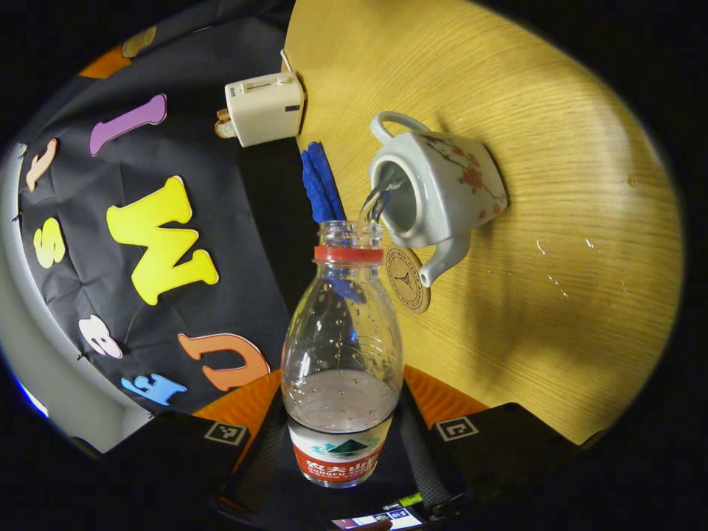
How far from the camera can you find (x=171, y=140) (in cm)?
40.9

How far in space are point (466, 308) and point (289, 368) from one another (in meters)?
0.147

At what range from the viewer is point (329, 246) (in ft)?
0.305

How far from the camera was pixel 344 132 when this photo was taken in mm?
285

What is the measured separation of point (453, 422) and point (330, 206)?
15.95 inches

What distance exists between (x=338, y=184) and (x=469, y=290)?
0.304 m

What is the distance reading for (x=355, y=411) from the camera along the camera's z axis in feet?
0.275

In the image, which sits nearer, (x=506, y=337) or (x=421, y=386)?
(x=421, y=386)

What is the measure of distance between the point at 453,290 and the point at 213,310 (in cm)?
63.0

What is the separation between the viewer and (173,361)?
0.572 meters

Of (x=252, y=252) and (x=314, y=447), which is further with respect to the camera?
(x=252, y=252)

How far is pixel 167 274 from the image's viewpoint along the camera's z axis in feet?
1.660

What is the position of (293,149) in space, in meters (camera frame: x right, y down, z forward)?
(-0.158, -0.359, 0.554)

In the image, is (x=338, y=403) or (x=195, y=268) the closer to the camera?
(x=338, y=403)

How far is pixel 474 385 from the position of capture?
17.7 centimetres

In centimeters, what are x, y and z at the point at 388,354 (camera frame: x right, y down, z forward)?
(1.5, 4.2, 9.3)

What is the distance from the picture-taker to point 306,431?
84mm
